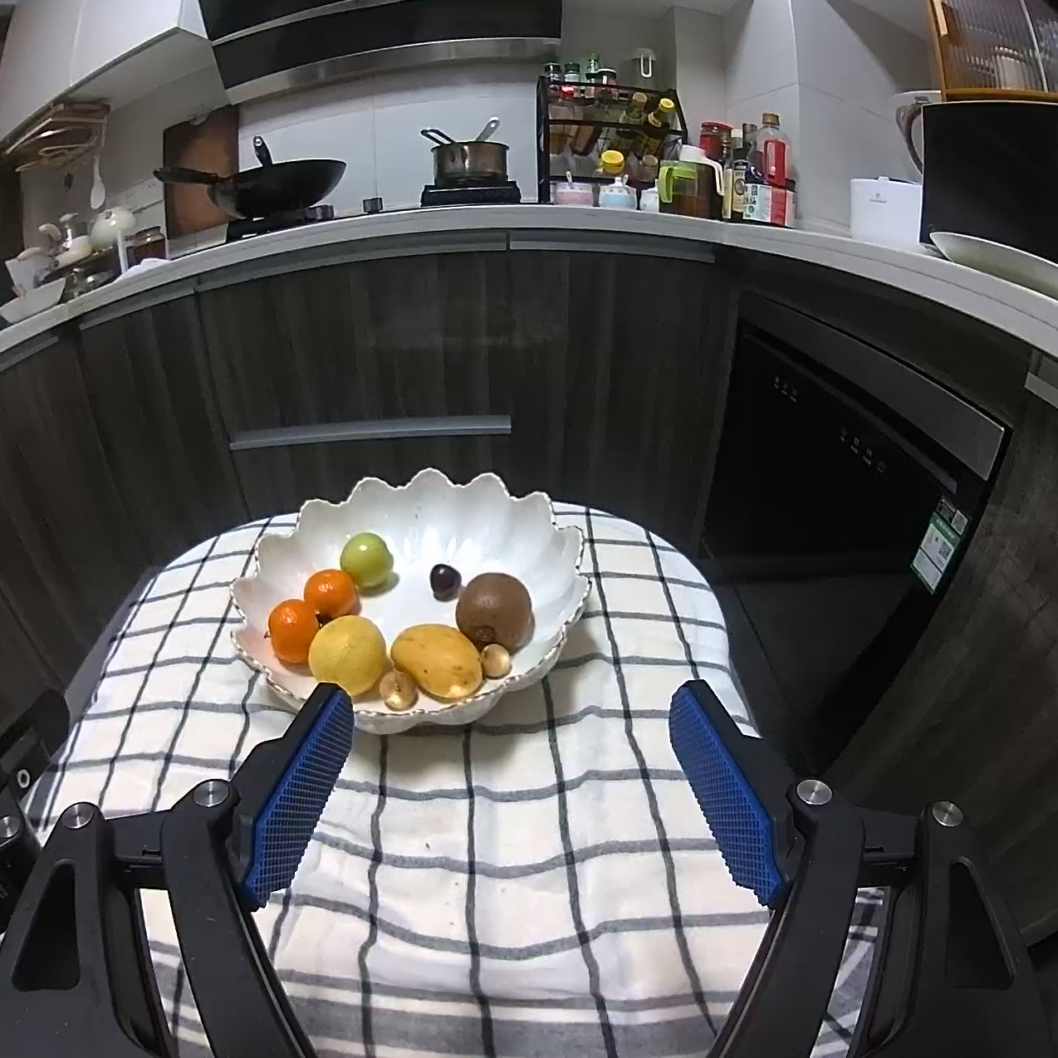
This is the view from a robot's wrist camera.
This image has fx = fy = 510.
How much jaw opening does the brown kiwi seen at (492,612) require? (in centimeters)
Roughly 6.0 centimeters.
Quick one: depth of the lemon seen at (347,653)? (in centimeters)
Roughly 33.9 centimeters.
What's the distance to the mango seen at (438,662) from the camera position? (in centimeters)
Roughly 34.9 centimeters.
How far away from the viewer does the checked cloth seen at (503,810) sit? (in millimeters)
Roughly 298 millimeters.
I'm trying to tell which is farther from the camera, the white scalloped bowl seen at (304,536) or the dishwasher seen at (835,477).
The dishwasher.
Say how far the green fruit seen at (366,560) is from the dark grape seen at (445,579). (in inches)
Roughly 2.8 inches.
